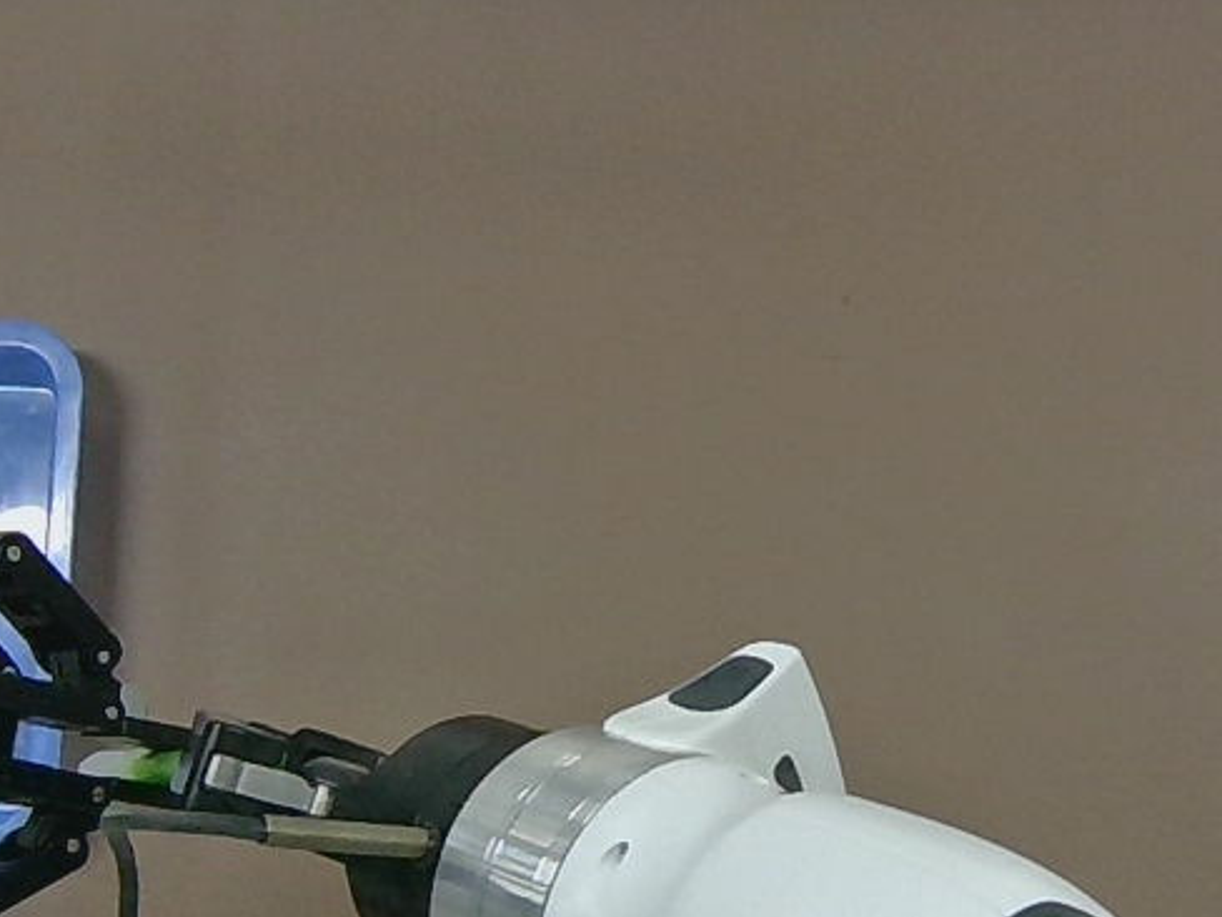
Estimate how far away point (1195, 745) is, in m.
0.877
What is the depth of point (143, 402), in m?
0.891
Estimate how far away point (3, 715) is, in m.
0.557
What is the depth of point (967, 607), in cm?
88.7
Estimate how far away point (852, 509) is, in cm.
88.7
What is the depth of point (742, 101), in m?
0.927
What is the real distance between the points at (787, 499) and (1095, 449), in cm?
16.3
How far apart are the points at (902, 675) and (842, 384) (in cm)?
15.6
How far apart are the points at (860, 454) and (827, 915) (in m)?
0.558
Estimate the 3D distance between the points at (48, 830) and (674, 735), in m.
0.262
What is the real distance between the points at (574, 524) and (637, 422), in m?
0.063
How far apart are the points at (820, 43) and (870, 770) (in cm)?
39.3
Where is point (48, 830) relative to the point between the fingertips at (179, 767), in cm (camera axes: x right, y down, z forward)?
-2.3, 1.6, -5.5
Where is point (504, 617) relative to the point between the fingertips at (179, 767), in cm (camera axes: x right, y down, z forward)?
7.1, -5.6, 24.9
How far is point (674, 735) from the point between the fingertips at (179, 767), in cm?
27.4
